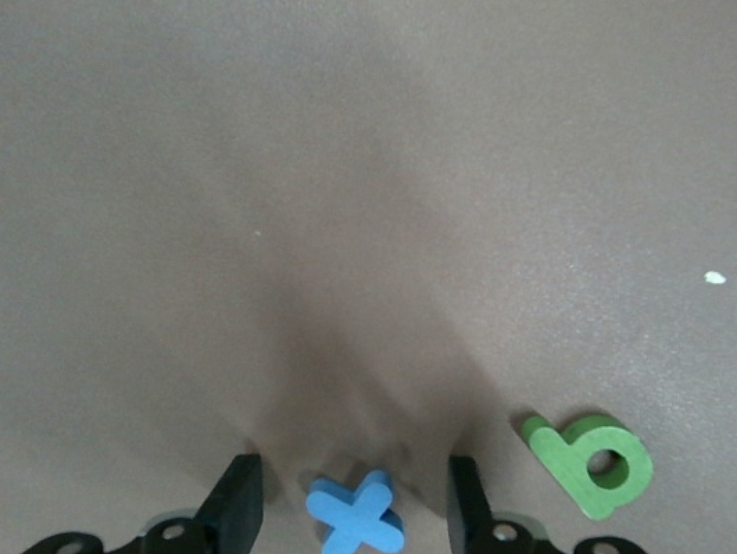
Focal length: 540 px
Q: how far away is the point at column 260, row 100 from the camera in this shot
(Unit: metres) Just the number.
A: 0.138
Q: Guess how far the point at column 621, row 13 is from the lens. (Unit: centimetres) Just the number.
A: 12.9
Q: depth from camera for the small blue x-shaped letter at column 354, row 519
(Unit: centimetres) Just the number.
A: 14.3
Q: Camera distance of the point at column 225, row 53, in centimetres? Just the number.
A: 13.7
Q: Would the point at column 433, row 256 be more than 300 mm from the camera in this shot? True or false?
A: false
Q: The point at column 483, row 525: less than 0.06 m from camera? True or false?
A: false
